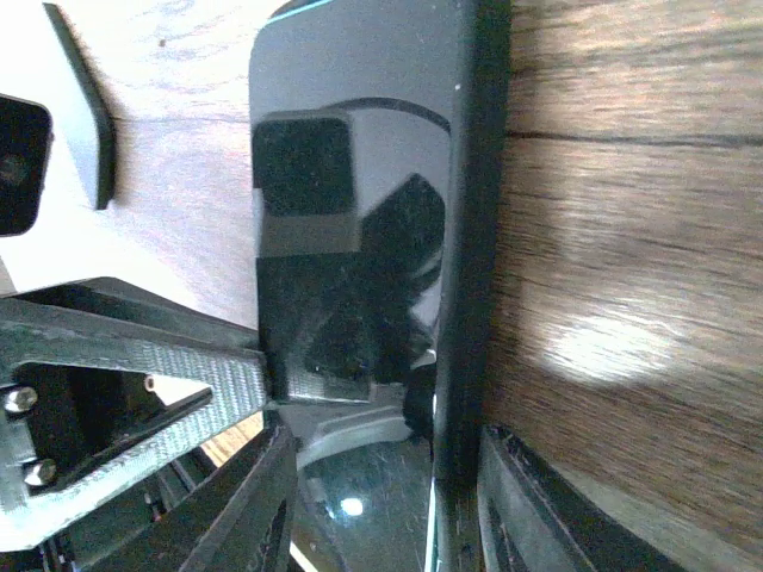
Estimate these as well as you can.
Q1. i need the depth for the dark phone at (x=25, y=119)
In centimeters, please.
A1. ~14.1 centimetres.

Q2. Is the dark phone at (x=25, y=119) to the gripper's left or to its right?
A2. Left.

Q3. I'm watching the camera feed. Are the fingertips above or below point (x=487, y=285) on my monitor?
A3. Below.

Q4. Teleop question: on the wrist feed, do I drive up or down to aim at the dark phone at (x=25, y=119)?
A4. Up.

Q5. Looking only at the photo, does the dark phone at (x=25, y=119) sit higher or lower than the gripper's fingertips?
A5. Higher.

